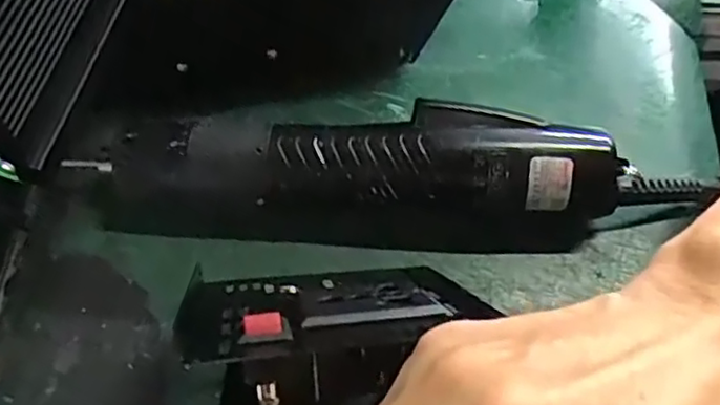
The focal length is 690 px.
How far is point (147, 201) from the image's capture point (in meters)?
0.277

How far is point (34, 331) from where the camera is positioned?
0.262 metres

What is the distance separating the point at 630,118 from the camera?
1.064 feet

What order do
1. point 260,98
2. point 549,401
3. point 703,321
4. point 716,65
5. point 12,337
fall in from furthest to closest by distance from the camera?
point 716,65
point 260,98
point 12,337
point 703,321
point 549,401

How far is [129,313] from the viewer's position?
10.48 inches

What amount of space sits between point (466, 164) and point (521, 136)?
0.085 ft

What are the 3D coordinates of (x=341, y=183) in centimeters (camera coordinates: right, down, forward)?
(-0.7, -0.7, 26.5)

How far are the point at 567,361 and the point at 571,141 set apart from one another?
0.469 ft

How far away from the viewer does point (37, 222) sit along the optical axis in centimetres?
28.5

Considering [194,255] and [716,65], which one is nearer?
[194,255]

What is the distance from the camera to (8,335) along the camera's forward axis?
0.263 metres

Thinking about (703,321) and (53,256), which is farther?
(53,256)

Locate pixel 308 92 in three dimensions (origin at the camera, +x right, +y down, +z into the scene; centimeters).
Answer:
(-2.4, -5.0, 31.9)

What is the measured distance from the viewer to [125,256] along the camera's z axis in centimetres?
27.7

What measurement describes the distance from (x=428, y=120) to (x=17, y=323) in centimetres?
17.6

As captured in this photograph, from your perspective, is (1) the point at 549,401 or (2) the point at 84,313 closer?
(1) the point at 549,401

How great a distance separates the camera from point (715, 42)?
1.228ft

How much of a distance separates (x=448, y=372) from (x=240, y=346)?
0.062m

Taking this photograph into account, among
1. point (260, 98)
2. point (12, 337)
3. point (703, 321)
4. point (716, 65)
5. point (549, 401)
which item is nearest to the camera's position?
point (549, 401)

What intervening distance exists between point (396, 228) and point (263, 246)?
0.179ft

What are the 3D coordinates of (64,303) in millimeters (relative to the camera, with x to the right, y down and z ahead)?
(-114, 39, 267)

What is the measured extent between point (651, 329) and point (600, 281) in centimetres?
12.8

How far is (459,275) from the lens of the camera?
280 mm
